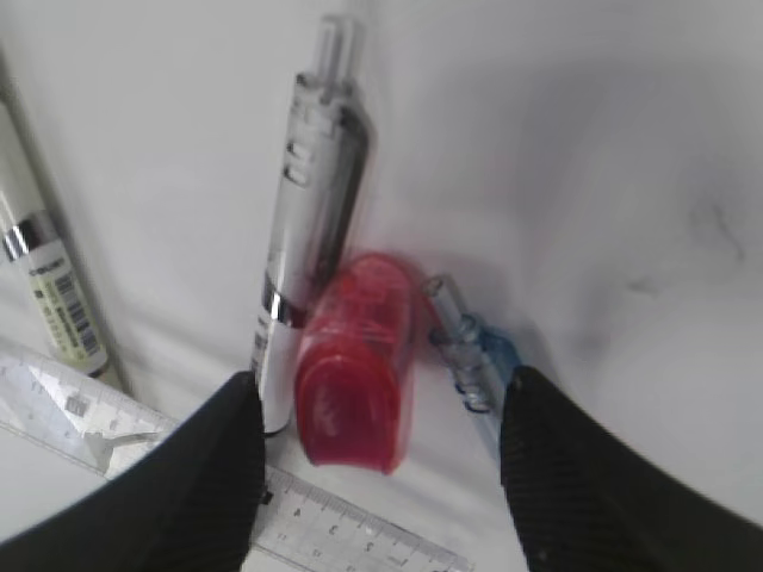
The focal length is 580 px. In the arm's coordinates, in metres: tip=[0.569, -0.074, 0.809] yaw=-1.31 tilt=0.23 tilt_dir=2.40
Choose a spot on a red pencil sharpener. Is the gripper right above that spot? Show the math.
Red pencil sharpener: at (354, 364)
Where the gripper would land: (378, 386)
Gap right in the picture ≈ -0.002 m
Gap up in the picture ≈ 0.019 m
Picture right, in the arm's axes = (cos(yaw), sin(yaw)) = (cos(-1.31), sin(-1.31)) = (0.258, -0.966)
Picture up, in the arm's axes = (-sin(yaw), cos(yaw)) = (0.966, 0.258)
Move = gap right · picture right + gap up · picture up = -0.002 · (0.258, -0.966) + 0.019 · (0.966, 0.258) = (0.018, 0.007) m
Target = tip + move = (0.569, -0.074) + (0.018, 0.007) = (0.587, -0.067) m
Distance to move = √(0.018² + 0.007²) = 0.019 m
Lined up (within 0.02 m)? 0.019 < 0.02, so yes
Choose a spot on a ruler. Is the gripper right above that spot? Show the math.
Ruler: at (298, 523)
Where the gripper would land: (378, 386)
Gap right in the picture ≈ -0.020 m
Gap up in the picture ≈ -0.049 m
Picture right, in the arm's axes = (cos(yaw), sin(yaw)) = (cos(-1.31), sin(-1.31)) = (0.258, -0.966)
Picture up, in the arm's axes = (-sin(yaw), cos(yaw)) = (0.966, 0.258)
Move = gap right · picture right + gap up · picture up = -0.020 · (0.258, -0.966) + (-0.049) · (0.966, 0.258) = (-0.052, 0.007) m
Target = tip + move = (0.569, -0.074) + (-0.052, 0.007) = (0.517, -0.067) m
Distance to move = √((-0.052)² + 0.007²) = 0.052 m
Lined up (within 0.02 m)? 0.052 ≥ 0.02, so no
